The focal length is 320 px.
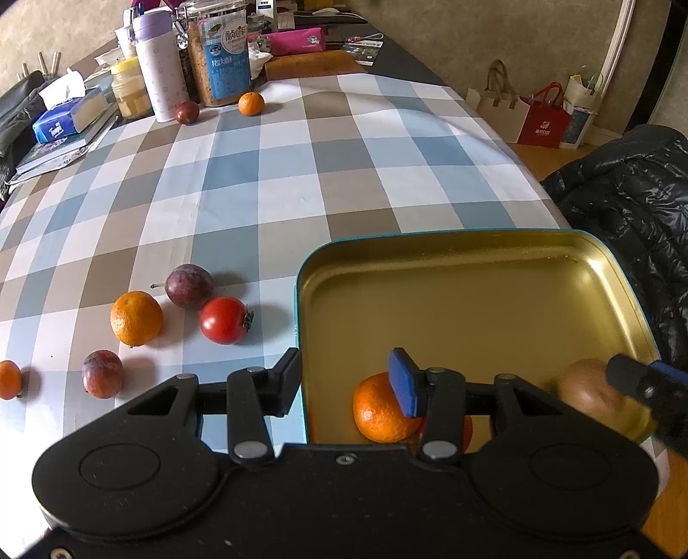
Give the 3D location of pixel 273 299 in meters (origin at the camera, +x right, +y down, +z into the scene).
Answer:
(-0.058, 0.015, 0.246)

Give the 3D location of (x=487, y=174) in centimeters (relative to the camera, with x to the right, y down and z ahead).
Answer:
(17.0, -12.8, 34.9)

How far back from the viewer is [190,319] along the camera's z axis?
9.18 inches

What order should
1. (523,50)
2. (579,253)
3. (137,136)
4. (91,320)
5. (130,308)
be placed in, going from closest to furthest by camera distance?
(130,308)
(91,320)
(579,253)
(137,136)
(523,50)

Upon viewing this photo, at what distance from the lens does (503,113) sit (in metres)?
1.563

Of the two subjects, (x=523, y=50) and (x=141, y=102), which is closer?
(x=141, y=102)

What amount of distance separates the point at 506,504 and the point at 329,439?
164mm

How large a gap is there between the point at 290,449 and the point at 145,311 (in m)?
0.196

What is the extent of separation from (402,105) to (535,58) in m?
1.779

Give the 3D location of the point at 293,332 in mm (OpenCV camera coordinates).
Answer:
(-40, 38, 232)

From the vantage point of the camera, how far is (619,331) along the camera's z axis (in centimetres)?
23.0

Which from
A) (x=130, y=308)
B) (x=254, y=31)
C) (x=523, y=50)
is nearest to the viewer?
(x=130, y=308)

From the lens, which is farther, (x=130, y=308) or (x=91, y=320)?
(x=91, y=320)

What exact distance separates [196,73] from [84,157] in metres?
0.243

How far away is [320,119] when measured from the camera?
0.403 metres

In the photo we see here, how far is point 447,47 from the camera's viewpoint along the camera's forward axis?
132.7cm

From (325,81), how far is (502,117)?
163.1 cm

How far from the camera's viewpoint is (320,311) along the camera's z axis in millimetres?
238

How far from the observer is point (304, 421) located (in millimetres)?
163

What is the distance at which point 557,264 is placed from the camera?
27.4cm

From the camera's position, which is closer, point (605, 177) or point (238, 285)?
point (238, 285)

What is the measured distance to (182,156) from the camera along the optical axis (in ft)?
1.171

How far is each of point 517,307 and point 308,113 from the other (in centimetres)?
36.8
